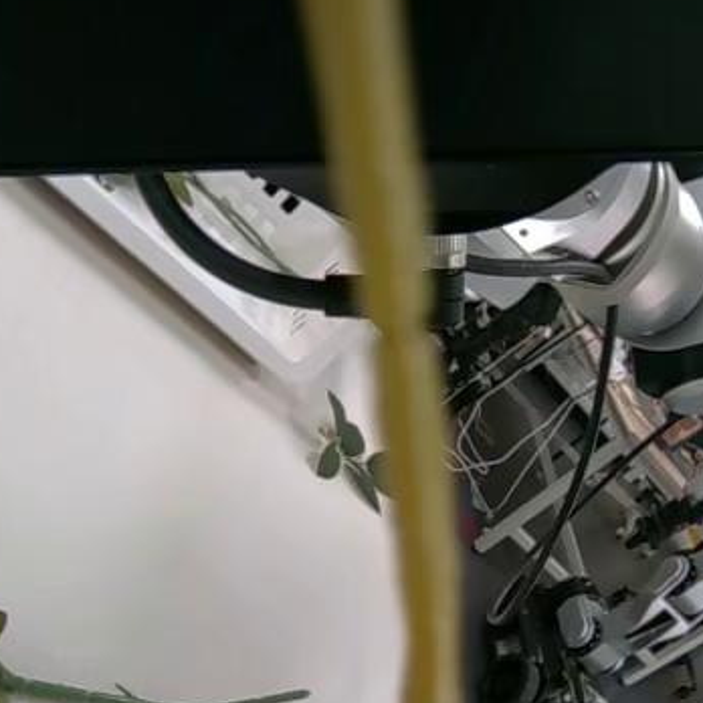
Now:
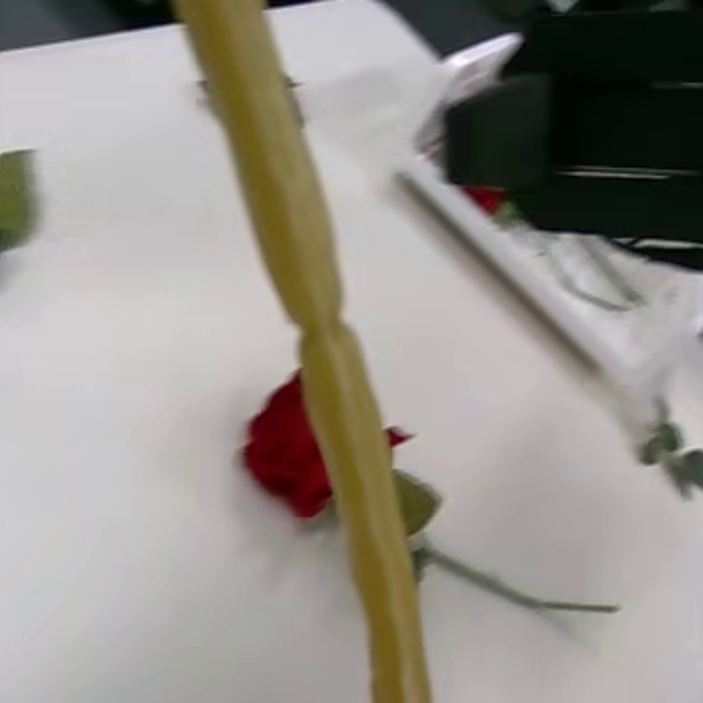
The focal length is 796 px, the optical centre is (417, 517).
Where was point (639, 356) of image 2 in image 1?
[304, 348]
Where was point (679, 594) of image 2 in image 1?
[382, 637]
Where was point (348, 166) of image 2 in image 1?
out of view
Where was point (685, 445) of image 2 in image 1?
[366, 448]
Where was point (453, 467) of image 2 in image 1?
[52, 532]
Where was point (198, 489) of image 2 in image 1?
out of view
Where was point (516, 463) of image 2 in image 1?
[153, 508]
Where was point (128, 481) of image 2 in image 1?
out of view
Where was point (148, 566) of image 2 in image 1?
out of view
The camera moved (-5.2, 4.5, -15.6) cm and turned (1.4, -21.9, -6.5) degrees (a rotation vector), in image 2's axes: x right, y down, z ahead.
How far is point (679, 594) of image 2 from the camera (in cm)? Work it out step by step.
Match in image 1: (382, 637)
Lens distortion: small
Without the rotation = (382, 637) rotated by (-1.4, 21.9, 6.5) degrees = (681, 678)
Shift in y = 678 − 594 = 84 px
Pixels from centre = 678 − 517 = 161 px
Depth = (focal length × move down − pixels from centre × move ahead) ÷ shift = (796 × 4.5 − 161 × (-15.6)) ÷ 84 = (3582 − (-2511.6)) ÷ 84 = 6093.6 ÷ 84 = 72.5 cm
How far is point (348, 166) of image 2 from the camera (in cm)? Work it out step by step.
Match in image 1: out of view, so can't triangulate
Estimated depth ≈ 76.1 cm
